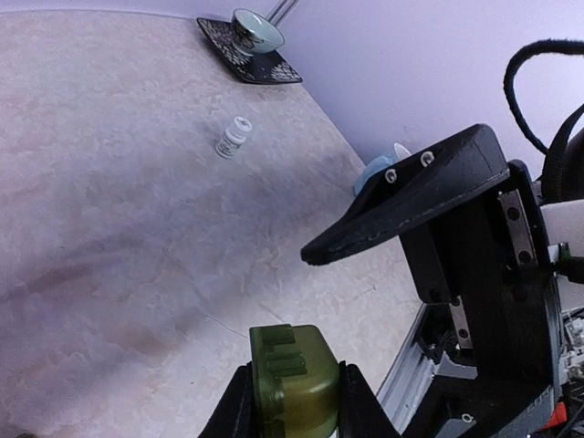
When the spot at (184,225) and the spot at (432,211) are compared by distance to the camera, the closer is the spot at (432,211).
By my estimate, the spot at (557,208) is 10.9cm from the camera.
In this image, the spot at (287,95) is behind the spot at (112,181) by roughly 33.7cm.
The distance from the camera to the spot at (132,23) is 42.7cm.
In camera coordinates, the spot at (327,276) has a depth of 40.8cm.
A string stretched from the spot at (112,181) to the spot at (184,225) would measure 8.7cm.
The distance of the spot at (432,211) from the spot at (557,208) is about 7.5cm.
